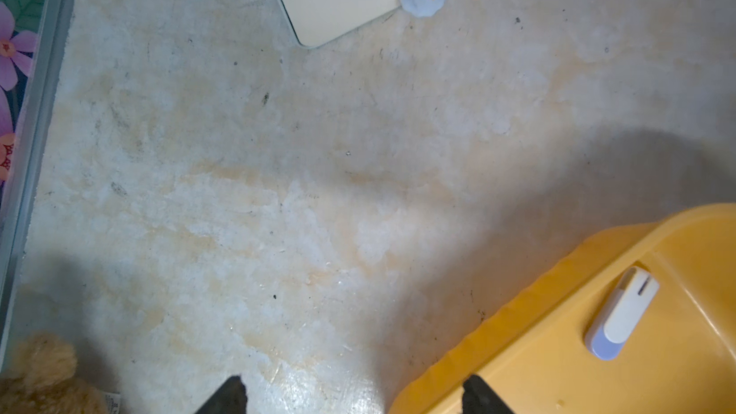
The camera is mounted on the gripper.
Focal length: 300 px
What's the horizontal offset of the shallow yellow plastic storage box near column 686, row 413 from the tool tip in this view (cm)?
20.8 to the right
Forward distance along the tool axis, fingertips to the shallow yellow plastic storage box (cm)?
5.6
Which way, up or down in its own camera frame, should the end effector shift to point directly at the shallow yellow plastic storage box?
down
